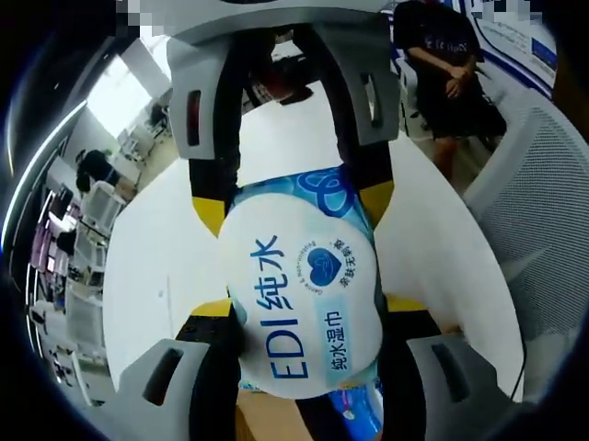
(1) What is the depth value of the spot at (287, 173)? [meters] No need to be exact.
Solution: around 0.35 meters
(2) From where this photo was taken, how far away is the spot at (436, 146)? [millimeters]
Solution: around 616 millimeters
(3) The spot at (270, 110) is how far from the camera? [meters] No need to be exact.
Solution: around 0.50 meters
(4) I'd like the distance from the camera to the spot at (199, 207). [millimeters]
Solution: around 101 millimeters
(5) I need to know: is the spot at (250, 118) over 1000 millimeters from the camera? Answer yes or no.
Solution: no
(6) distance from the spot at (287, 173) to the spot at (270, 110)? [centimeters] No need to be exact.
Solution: around 28 centimeters
